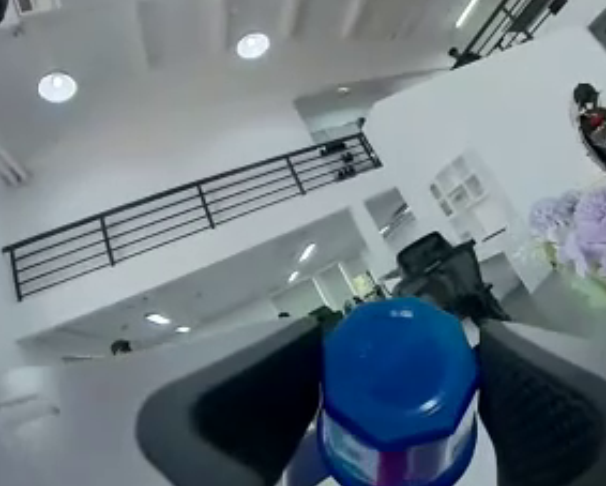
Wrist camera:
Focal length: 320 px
Query: Report the depth value at the point at (195,123).
Result: 5.6 metres.
Query: Looking at this photo, would you say the point at (195,86) is nearer to the camera than the point at (592,219)? Reply YES or NO.
Result: NO.
Query: If I'm looking through this camera, how far away is the point at (238,157)?
Result: 5.6 metres.
Query: Please tell me the depth of the point at (392,153) as seen from the camera.
Result: 5.2 metres.
